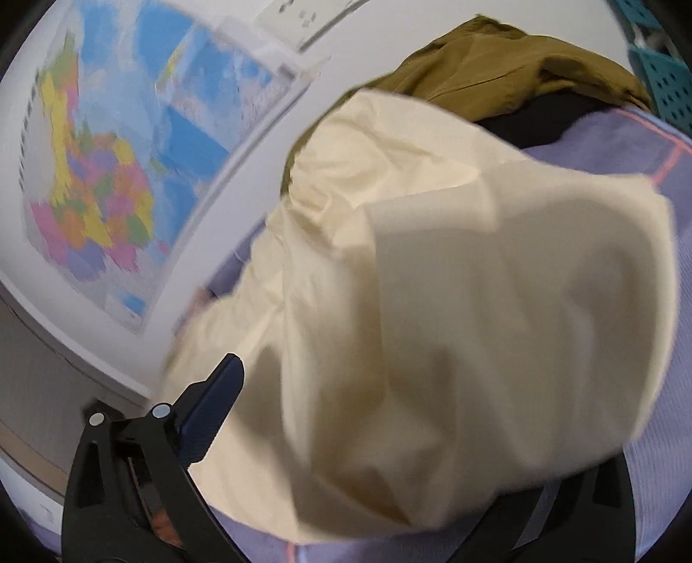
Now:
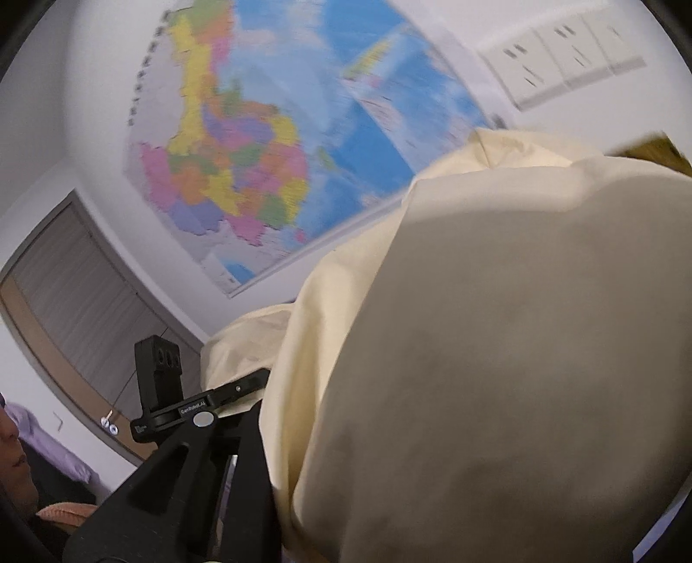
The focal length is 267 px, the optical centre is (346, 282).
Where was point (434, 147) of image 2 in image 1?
[233, 118]
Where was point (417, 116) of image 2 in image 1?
[214, 97]
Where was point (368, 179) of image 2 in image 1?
[194, 171]
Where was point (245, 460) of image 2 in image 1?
on the gripper
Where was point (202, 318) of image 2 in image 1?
[128, 367]
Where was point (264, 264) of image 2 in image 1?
[148, 288]
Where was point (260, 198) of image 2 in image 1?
[123, 223]
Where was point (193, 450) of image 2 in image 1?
on the gripper
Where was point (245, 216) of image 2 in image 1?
[118, 245]
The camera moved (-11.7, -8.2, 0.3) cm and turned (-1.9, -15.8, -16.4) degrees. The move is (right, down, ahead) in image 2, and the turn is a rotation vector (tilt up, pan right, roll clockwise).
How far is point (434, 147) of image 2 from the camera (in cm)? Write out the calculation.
In image 1: (233, 118)
Lens distortion: too large to triangulate
Estimated depth: about 30.7 cm
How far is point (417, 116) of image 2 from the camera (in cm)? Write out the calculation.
In image 1: (214, 97)
Lens distortion: too large to triangulate
Estimated depth: about 29.0 cm
